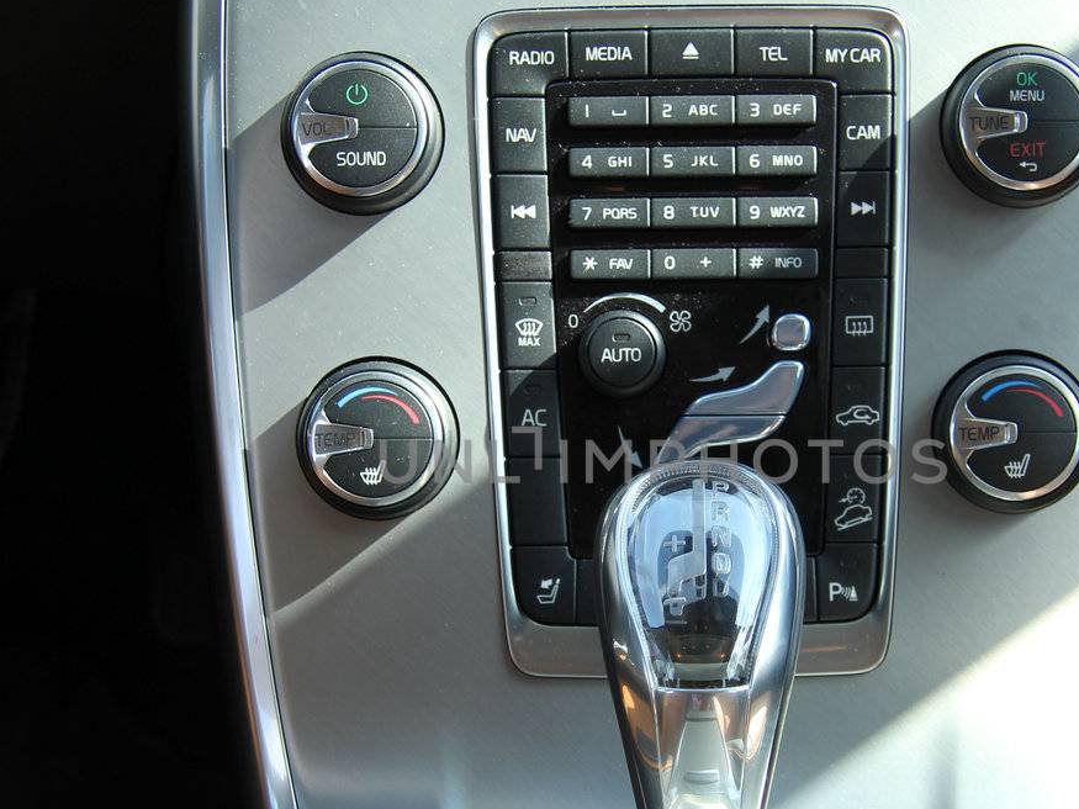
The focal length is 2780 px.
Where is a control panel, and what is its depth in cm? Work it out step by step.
Pixel: (697, 283)
Opposite edges: (685, 16), (839, 667)
Size in pixels = √((839 − 685)² + (667 − 16)²) = 669 px
Real size ≈ 16.9 cm
Depth = focal length × real size ÷ size in pixels = 2780 × 16.9 ÷ 669 = 70.2 cm
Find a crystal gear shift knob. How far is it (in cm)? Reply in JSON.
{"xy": [701, 648], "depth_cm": 59.3}
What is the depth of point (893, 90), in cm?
70.3
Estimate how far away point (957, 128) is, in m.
0.70
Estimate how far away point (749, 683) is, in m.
0.60
